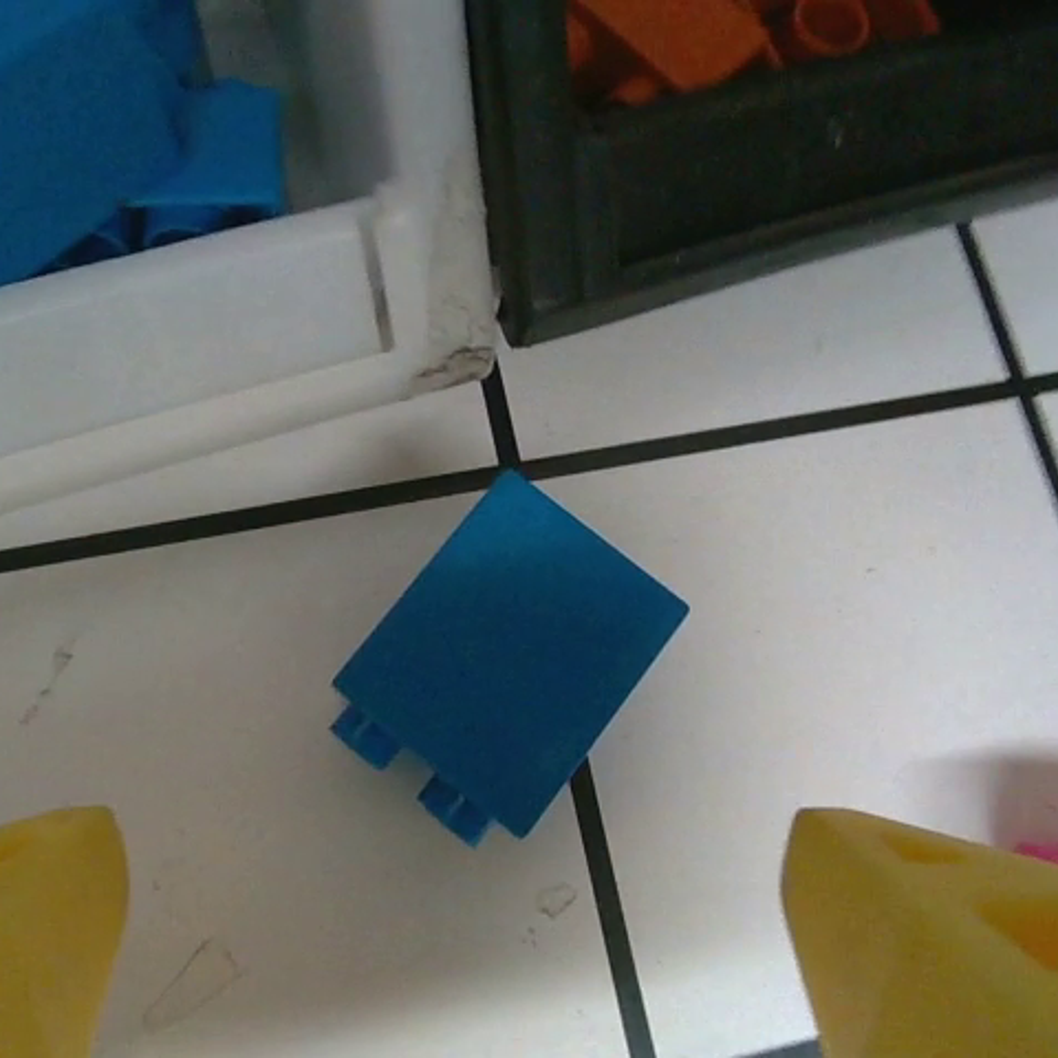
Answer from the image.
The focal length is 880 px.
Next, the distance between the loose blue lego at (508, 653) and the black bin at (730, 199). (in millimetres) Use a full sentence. The estimated distance from the black bin at (730, 199) to the loose blue lego at (508, 653) is 70mm.
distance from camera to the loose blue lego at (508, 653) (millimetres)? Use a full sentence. The z-distance from the camera to the loose blue lego at (508, 653) is 115mm.
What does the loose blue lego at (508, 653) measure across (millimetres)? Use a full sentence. The estimated width of the loose blue lego at (508, 653) is 32mm.
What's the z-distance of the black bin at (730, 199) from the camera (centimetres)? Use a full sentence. Along the camera's viewing axis, the black bin at (730, 199) is 12.0cm out.
